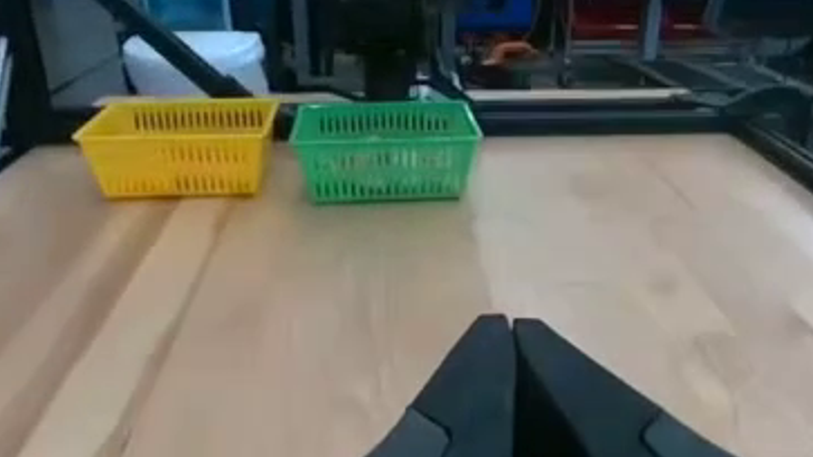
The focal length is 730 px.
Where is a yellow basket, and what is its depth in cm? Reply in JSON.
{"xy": [169, 148], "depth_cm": 56.8}
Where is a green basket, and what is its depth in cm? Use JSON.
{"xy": [388, 151], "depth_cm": 57.1}
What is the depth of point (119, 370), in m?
0.39
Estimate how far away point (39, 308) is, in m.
0.45
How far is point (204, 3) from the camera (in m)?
2.49
